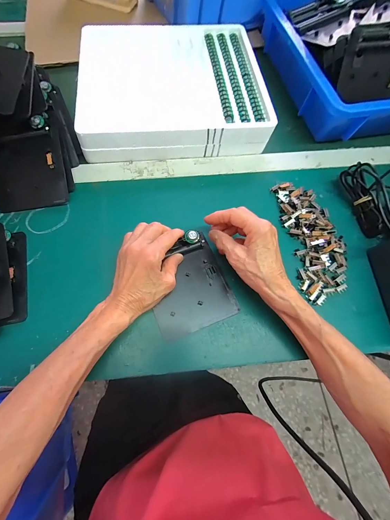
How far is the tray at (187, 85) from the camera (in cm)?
44.3
